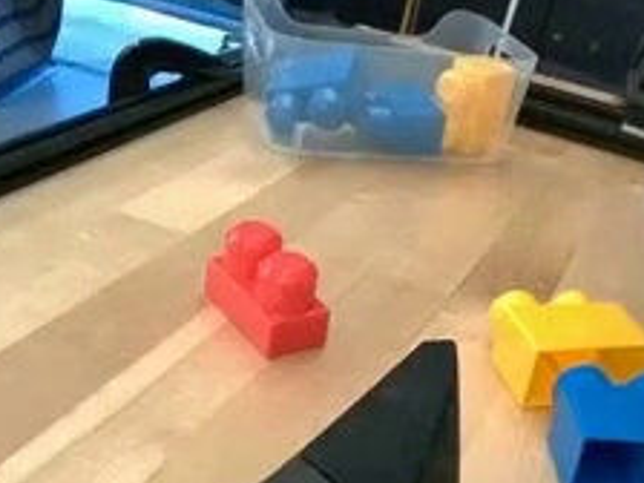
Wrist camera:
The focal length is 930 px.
<question>A guess about which side of the yellow block seen at (579, 332) the red block seen at (260, 277) is on turned out correct. Which side was guessed, right or left?</question>
<answer>Left.</answer>
<question>If a gripper meant to grasp the leftmost of the red block seen at (260, 277) or the yellow block seen at (579, 332) in the image slipped onto the other one, which did it end up grasping?</question>
<answer>The yellow block.</answer>
<question>If a horizontal line swept down the image from its top edge, which would it touch first, the blue brick seen at (605, 418) or the yellow block seen at (579, 332)?</question>
<answer>The yellow block.</answer>
<question>If this photo were turned upside down, which would then appear higher in it: the blue brick seen at (605, 418) or the yellow block seen at (579, 332)?</question>
<answer>The blue brick.</answer>
